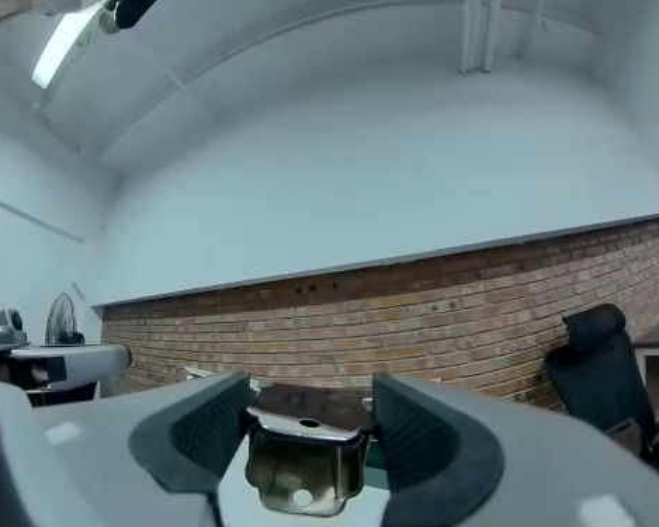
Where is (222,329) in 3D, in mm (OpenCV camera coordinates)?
(-634, 397, 1141)

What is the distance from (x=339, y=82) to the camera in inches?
56.18

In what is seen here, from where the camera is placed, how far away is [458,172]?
0.973 m

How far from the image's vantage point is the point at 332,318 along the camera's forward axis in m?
1.028

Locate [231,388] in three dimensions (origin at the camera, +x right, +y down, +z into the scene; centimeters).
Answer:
(-4.0, 5.2, 7.5)

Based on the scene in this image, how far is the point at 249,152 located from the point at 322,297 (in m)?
1.154

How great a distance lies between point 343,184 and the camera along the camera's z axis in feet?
3.601

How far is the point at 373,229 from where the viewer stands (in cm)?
98.1

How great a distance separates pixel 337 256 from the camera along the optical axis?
38.44 inches

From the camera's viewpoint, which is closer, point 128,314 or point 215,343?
point 215,343

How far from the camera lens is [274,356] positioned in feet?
3.370

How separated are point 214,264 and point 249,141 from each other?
98.5cm

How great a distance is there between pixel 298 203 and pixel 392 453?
114.7cm

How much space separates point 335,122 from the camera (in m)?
1.269

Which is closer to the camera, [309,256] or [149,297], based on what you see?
[309,256]

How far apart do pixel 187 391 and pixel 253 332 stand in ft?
3.771

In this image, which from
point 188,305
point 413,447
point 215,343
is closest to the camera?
point 413,447

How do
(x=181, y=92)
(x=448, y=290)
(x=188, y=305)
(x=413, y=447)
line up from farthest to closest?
(x=181, y=92)
(x=188, y=305)
(x=448, y=290)
(x=413, y=447)

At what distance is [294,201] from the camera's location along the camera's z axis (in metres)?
1.133

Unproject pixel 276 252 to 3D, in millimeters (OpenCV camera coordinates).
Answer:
(-273, -58, 1061)

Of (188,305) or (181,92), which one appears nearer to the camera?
(188,305)

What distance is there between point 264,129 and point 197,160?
663 millimetres

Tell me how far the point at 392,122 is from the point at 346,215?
2.355 ft
